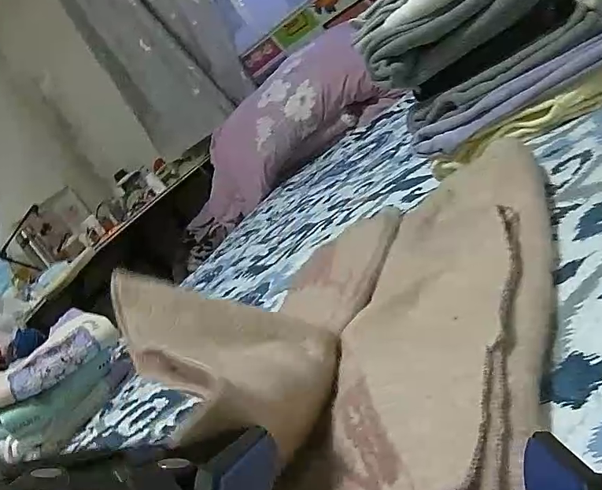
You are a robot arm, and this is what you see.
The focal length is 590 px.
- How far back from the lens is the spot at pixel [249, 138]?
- Somewhere near 158.3 centimeters.
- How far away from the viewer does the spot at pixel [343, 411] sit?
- Looks like 26.5 centimeters.
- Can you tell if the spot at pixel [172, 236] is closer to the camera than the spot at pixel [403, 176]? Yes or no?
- No
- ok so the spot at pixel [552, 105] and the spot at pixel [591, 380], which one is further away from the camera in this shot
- The farther one is the spot at pixel [552, 105].
